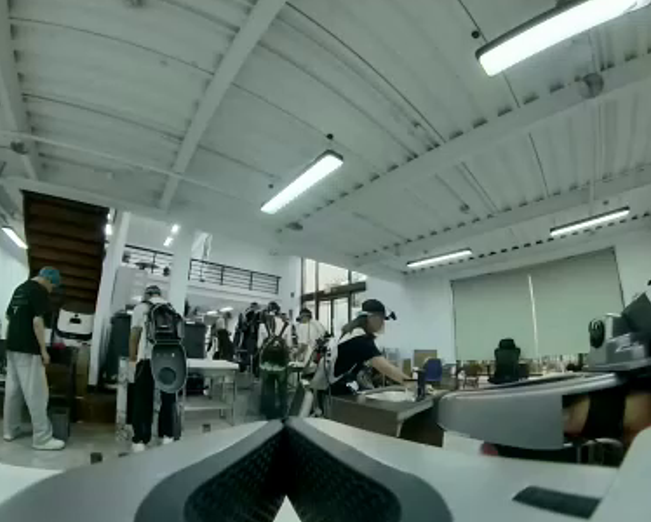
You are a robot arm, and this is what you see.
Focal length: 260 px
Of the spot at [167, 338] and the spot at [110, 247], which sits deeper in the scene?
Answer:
The spot at [110, 247].
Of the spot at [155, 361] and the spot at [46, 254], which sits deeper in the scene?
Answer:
The spot at [46, 254].
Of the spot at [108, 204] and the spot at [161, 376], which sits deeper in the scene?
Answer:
The spot at [108, 204].
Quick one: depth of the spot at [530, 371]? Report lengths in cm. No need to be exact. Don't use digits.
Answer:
Four hundred twenty-nine centimetres.
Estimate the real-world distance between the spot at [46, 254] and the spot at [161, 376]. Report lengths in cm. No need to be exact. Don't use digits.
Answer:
Three hundred sixteen centimetres.
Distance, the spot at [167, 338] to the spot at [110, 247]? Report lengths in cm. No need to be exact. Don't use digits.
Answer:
One hundred eighty-six centimetres.
